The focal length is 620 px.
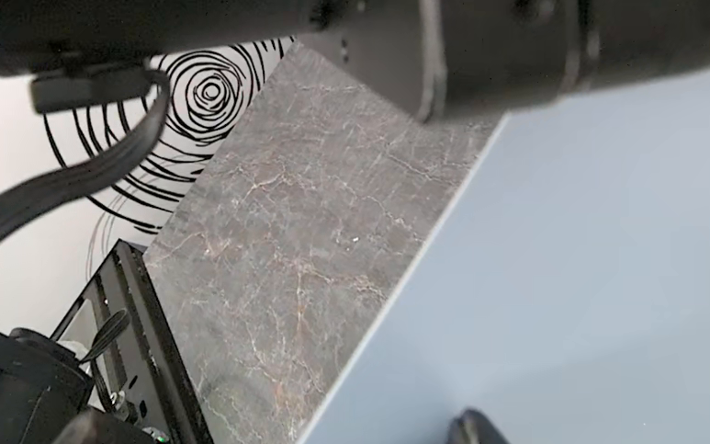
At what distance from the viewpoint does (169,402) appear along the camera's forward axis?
46.6 cm

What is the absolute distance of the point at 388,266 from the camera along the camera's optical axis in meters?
0.38

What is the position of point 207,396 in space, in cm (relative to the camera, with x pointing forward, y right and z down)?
(44.4, -10.5, 10.8)

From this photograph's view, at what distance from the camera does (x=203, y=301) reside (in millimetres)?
503

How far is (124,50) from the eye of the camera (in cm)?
8.0

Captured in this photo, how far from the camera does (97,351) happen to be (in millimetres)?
474

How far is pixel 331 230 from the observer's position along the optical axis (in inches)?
17.05

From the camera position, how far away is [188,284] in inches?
21.00

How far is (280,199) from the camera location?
0.50 m

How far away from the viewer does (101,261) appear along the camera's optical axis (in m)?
0.68

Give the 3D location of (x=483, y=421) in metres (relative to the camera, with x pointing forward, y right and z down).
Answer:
(0.099, 0.018, 0.026)
